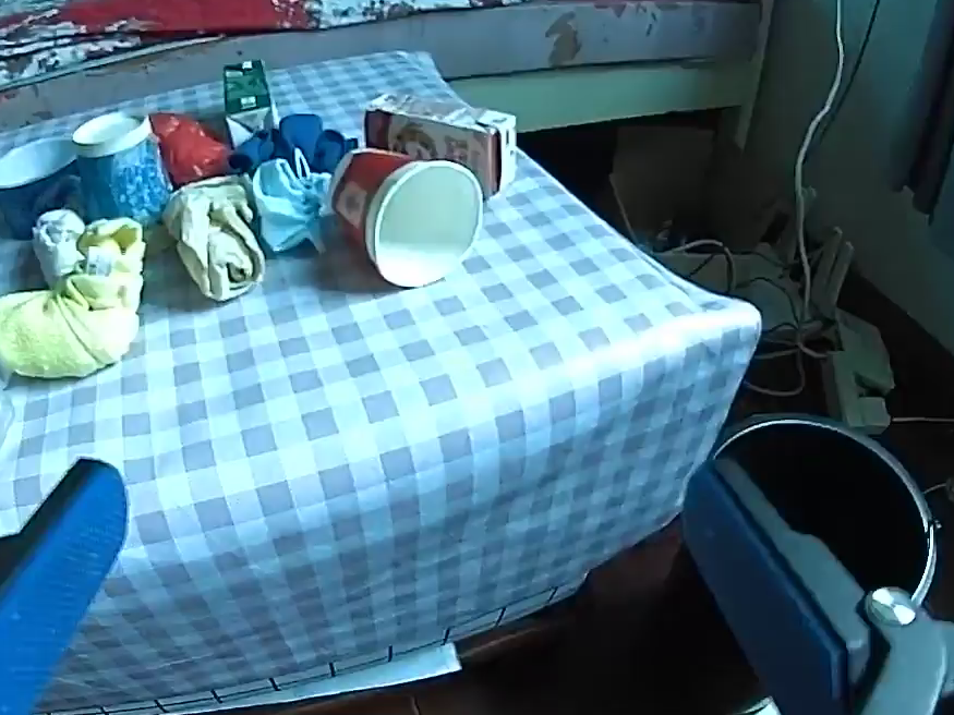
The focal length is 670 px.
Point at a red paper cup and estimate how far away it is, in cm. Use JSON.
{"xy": [409, 213], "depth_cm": 36.2}
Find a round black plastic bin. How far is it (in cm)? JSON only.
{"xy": [828, 477], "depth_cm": 52.7}
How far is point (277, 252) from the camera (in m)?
0.42
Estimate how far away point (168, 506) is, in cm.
27.4
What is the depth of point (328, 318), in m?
0.36
